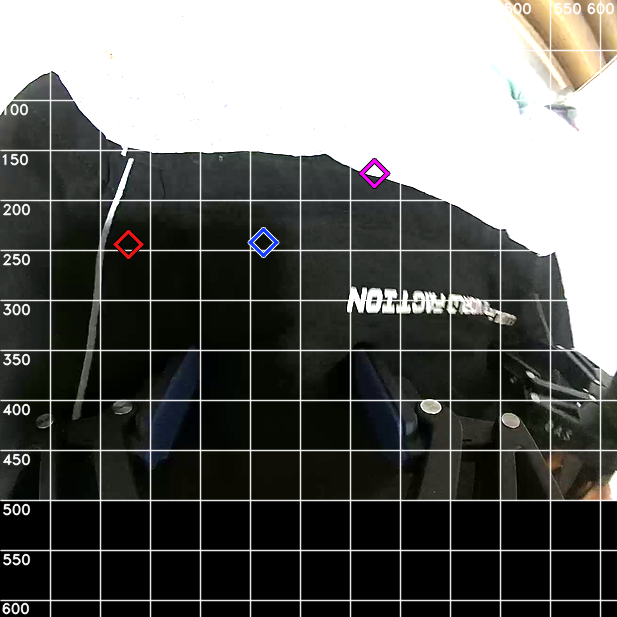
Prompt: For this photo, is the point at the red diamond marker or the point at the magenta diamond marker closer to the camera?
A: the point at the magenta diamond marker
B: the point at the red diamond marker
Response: B: the point at the red diamond marker

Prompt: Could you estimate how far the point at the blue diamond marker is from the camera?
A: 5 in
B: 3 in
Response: A: 5 in

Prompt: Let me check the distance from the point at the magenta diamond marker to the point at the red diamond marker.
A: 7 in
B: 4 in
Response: A: 7 in

